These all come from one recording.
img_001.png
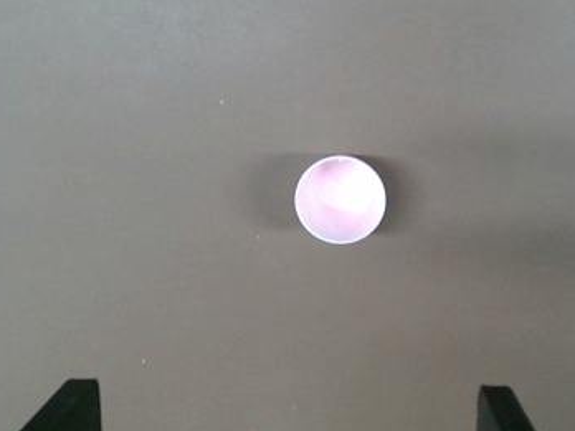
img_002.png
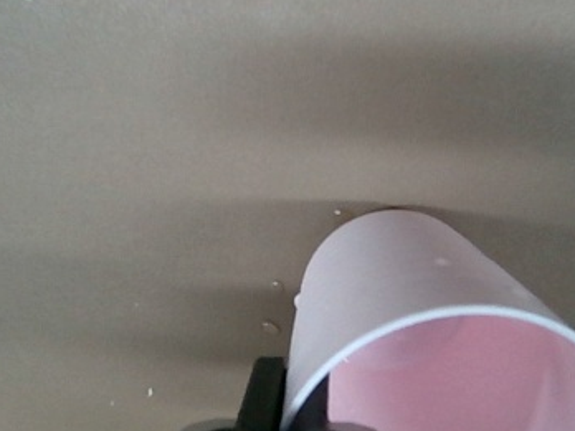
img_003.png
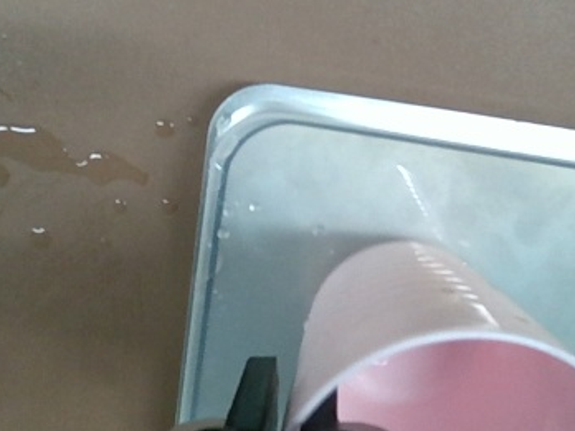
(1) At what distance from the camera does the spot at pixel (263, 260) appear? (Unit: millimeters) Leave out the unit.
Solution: 202
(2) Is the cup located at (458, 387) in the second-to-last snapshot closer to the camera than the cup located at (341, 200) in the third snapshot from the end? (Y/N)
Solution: Y
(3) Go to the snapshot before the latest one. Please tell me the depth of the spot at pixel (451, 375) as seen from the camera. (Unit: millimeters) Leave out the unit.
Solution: 202
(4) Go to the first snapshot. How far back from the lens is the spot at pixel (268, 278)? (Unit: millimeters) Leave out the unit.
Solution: 657
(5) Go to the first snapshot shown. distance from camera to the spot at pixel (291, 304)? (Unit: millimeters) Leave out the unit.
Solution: 662
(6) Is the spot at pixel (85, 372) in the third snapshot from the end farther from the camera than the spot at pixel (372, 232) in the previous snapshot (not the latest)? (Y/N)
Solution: Y
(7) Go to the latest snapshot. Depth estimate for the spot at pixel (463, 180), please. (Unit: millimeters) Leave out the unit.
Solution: 195
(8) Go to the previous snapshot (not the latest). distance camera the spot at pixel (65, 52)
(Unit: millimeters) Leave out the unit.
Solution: 198
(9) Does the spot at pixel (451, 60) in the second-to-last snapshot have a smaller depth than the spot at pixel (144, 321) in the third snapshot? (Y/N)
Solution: Y
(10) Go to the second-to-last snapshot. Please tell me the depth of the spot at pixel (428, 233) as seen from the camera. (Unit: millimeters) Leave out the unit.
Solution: 182
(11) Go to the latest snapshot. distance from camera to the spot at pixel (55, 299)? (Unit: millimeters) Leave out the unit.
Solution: 246
